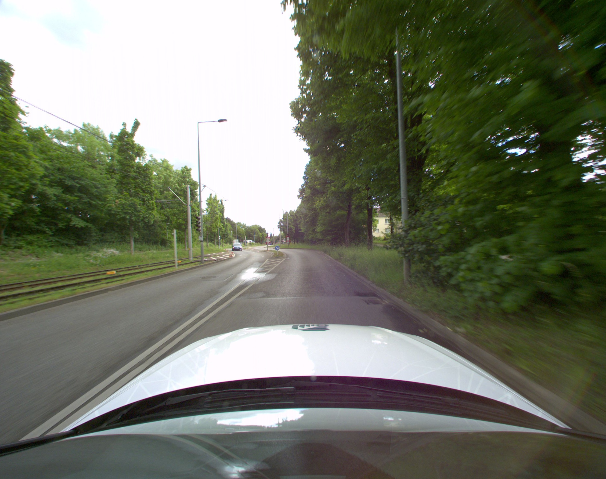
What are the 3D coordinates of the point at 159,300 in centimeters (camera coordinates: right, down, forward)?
(-386, 160, 593)

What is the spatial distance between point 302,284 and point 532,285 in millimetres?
5582

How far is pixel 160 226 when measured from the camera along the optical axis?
106 feet

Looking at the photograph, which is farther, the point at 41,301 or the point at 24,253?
the point at 24,253

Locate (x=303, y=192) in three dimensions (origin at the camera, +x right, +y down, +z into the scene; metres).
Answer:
(-0.58, -7.53, 37.87)

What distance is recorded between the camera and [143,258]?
21920 mm

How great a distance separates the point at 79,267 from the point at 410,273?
20.4 meters

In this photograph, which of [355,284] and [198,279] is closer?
[355,284]

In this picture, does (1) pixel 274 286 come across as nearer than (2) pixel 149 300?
No

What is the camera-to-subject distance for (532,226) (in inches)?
137

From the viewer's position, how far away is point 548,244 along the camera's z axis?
3.29 meters

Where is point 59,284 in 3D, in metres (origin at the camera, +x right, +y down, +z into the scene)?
(-11.22, 2.06, 10.25)

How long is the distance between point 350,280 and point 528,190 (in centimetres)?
542

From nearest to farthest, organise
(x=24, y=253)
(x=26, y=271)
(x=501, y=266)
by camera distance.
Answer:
1. (x=501, y=266)
2. (x=26, y=271)
3. (x=24, y=253)

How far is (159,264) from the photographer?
61.6 feet

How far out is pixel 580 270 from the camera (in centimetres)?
314

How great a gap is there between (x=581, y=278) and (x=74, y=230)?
106ft

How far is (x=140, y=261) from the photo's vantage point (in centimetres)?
2065

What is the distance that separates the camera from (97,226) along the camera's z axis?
75.5 feet

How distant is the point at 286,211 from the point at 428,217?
5220 centimetres

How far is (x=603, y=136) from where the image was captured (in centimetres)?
294

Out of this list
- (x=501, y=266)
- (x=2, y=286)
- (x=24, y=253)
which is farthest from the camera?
(x=24, y=253)

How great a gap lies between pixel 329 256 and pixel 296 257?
354 cm
